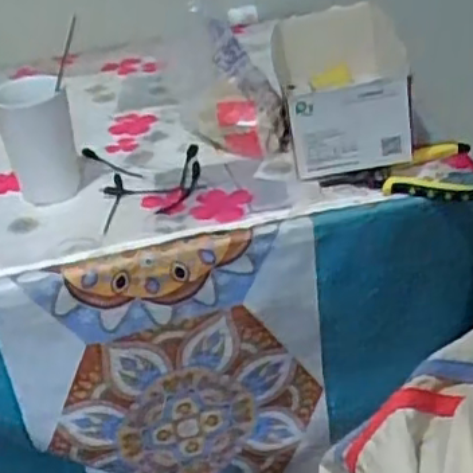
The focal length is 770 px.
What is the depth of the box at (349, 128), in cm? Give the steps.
Opposite edges: (291, 138), (411, 119)
Real span ~ 12.2 cm
Span in the image = sqrt((411 - 291)**2 + (138 - 119)**2) = 121 px
Depth = focal length * real span / span in the image = 770 * 12.2 / 121 = 77.6 cm
